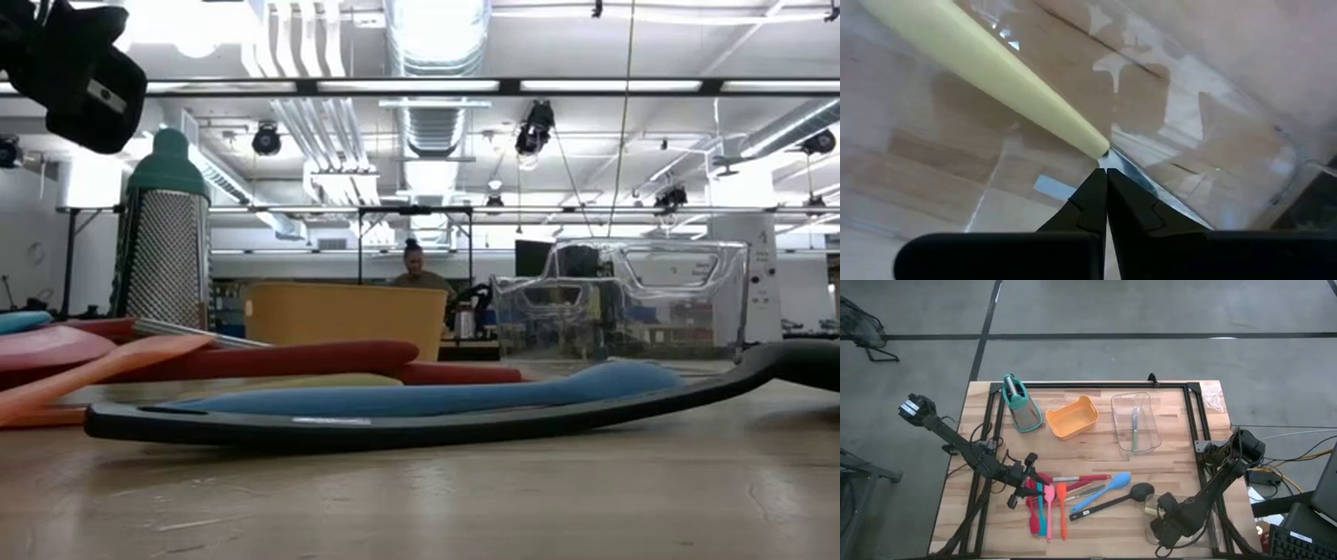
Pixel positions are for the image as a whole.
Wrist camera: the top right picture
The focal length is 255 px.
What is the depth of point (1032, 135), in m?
0.117
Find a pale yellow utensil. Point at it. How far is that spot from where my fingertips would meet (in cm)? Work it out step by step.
Where the fingertips would meet: pixel (1110, 182), depth ≈ 10.9 cm
Pale yellow utensil: pixel (987, 66), depth ≈ 9.6 cm
Ahead = object depth - fingertip depth = 9.6 - 10.9 = -1.3 cm
Right of the fingertips ≈ -4.8 cm
Down from the fingertips ≈ -4.6 cm
Total distance = √(ahead² + right² + down²) = √((-1.3)² + (-4.8)² + (-4.6)²) = 6.8 cm
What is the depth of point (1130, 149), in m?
0.128
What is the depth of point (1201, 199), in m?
0.148
